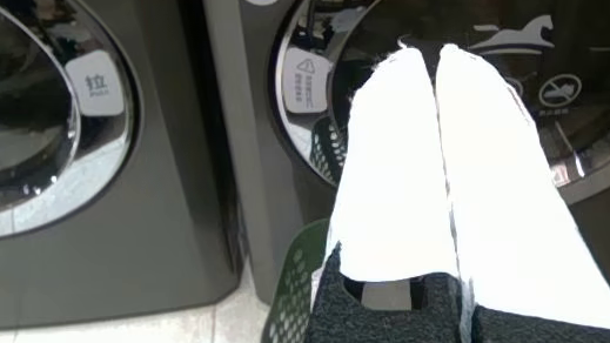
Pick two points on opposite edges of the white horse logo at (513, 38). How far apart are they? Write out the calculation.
Actual span ~ 8.6 cm
Opposite edges: (471, 45), (543, 34)
Span in the image = sqrt((543 - 471)**2 + (45 - 34)**2) = 73 px
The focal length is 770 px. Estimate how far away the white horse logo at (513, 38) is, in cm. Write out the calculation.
Distance = focal length * actual span / span in the image = 770 * 8.6 / 73 = 90.7 cm
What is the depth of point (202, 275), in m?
1.25
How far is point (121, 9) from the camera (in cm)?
82.9
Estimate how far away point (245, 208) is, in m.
1.13
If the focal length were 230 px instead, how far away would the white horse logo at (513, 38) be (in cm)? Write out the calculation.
Distance = focal length * actual span / span in the image = 230 * 8.6 / 73 = 27.1 cm
